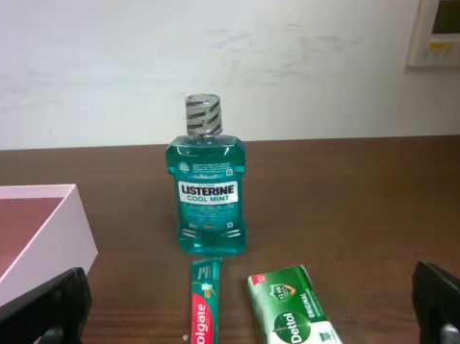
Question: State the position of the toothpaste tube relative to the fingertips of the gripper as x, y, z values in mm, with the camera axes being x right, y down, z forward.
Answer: (-30, 83, 176)

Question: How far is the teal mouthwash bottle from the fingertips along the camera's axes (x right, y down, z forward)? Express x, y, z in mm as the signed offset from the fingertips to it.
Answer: (-31, -15, 208)

